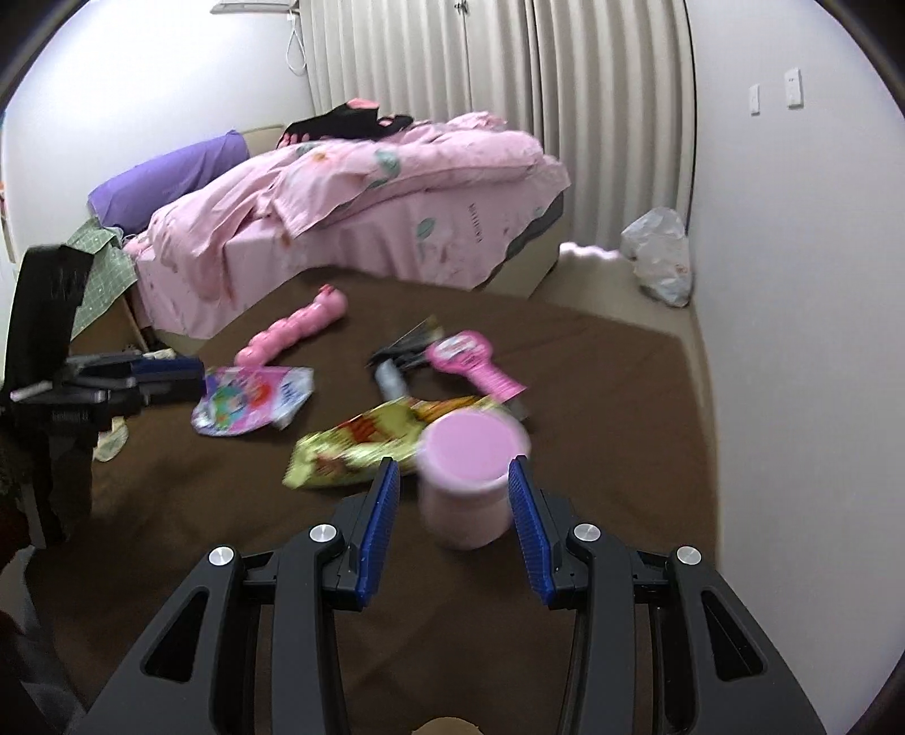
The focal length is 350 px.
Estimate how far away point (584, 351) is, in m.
0.325
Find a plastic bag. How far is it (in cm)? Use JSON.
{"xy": [659, 263], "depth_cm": 132.9}
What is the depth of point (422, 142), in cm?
86.2
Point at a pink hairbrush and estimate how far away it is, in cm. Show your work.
Position in the image: (470, 362)
Opposite edges: (438, 341), (525, 387)
Size in the image = √((525 - 438)² + (387 - 341)²) = 98 px
True size ≈ 8.4 cm
Depth = focal length · true size / size in the image = 350 · 8.4 / 98 = 30.0 cm
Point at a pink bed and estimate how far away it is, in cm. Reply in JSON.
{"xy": [368, 204], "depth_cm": 48.0}
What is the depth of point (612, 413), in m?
0.265
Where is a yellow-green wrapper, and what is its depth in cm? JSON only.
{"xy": [362, 447], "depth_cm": 21.2}
